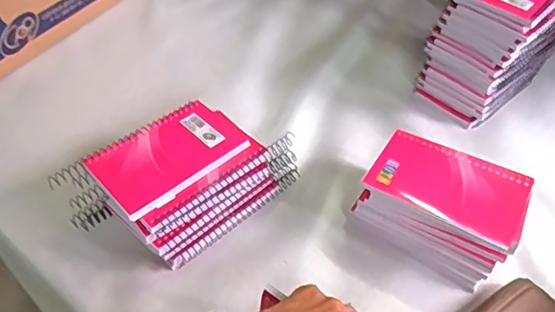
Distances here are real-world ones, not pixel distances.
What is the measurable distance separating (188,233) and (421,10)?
20.75 inches

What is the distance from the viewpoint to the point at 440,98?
631 millimetres

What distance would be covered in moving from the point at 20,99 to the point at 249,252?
1.199 ft

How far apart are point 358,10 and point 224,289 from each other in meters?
0.495

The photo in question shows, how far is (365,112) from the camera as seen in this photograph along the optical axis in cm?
63.1

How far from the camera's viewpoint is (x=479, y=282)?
1.524 feet

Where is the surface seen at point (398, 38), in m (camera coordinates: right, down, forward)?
(0.172, -0.168, 0.740)

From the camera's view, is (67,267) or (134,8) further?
(134,8)

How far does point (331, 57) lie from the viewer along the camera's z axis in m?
0.699

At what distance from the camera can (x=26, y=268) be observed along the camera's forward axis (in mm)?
485

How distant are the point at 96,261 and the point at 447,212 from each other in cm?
32.0

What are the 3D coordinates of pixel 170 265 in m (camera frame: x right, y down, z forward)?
(-0.097, 0.099, 0.472)

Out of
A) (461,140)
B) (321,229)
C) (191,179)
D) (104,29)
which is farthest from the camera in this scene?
(104,29)

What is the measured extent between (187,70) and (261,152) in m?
0.232

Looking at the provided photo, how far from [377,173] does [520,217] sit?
12.4 cm

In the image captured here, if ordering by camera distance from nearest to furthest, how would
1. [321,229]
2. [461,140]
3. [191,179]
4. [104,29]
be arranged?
[191,179]
[321,229]
[461,140]
[104,29]

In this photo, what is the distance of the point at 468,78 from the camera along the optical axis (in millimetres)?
587

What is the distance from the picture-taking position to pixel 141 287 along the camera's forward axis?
461mm

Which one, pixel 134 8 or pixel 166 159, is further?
pixel 134 8

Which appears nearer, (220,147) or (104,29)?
(220,147)

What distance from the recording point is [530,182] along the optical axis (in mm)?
464

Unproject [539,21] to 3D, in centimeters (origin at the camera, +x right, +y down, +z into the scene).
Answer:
(26.3, -13.5, 52.1)

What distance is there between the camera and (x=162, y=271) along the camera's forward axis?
1.558 feet
